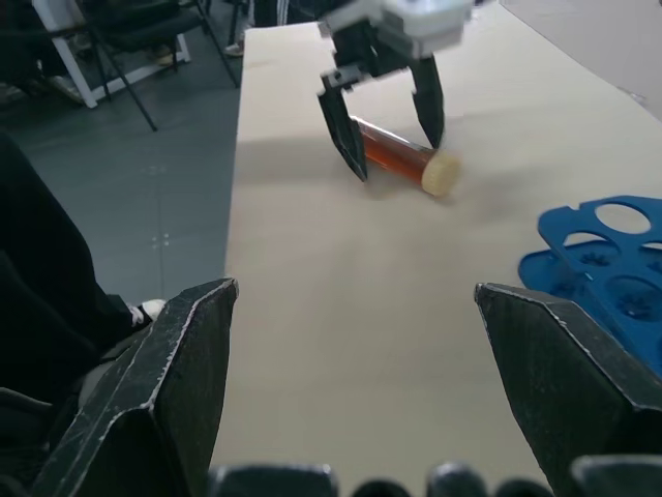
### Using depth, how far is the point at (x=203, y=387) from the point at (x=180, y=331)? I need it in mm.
12

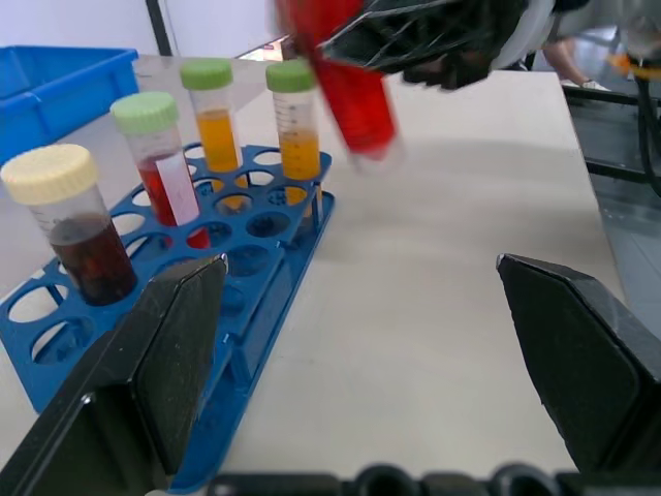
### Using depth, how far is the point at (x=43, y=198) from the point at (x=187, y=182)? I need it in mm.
89

